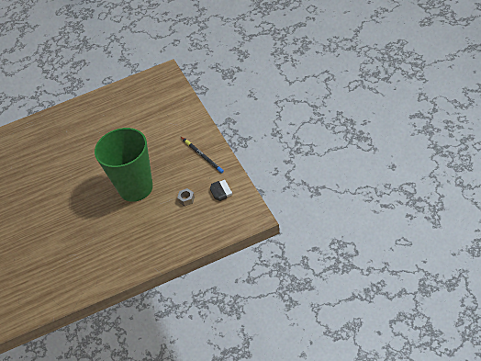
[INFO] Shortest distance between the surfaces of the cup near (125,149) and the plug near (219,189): 10.4 cm
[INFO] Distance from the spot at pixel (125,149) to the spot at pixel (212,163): 15.7 cm
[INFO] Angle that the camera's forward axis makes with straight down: 41 deg
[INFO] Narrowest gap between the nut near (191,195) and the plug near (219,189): 2.9 cm
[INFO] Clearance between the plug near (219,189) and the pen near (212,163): 2.2 cm
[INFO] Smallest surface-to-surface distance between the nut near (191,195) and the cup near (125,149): 5.4 cm
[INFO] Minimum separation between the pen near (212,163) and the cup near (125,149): 9.7 cm
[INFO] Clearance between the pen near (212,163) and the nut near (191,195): 6.6 cm
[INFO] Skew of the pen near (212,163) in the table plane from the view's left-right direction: 50 deg
